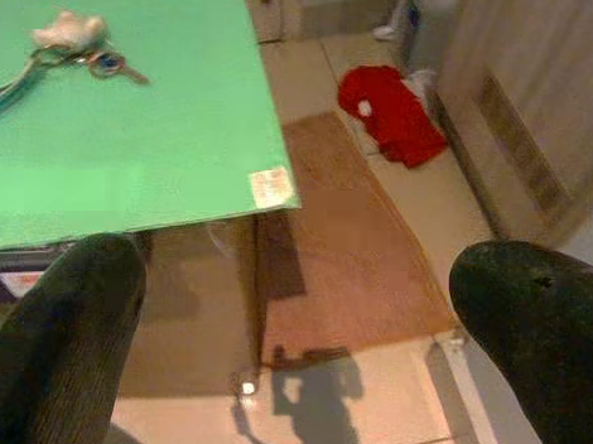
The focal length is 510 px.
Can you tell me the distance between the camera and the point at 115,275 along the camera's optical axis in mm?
88

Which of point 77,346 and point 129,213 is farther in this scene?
point 129,213

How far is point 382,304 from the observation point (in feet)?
2.800

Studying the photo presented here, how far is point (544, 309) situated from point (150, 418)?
79.4 centimetres

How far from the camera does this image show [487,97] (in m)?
0.820

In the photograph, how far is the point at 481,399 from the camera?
68.9 centimetres

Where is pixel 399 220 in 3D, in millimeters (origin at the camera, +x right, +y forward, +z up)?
(183, 928, 3)

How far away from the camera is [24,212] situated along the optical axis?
1.008ft

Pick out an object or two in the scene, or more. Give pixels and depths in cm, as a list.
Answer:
- brown mat (348, 256): 89.1 cm
- white fob (67, 29): 37.6 cm
- strap (0, 91): 35.0 cm

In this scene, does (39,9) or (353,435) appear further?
(353,435)

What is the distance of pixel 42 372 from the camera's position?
0.060 metres

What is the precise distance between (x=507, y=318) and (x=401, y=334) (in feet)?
2.541

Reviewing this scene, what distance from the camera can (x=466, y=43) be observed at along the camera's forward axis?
0.854 metres

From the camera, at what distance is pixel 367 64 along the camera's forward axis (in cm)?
110.0

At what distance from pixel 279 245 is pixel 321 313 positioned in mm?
141

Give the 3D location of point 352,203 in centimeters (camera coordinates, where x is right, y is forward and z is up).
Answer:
(10.0, 94.1, 3.3)

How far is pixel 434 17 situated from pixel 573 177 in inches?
16.61

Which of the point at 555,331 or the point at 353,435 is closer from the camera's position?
the point at 555,331
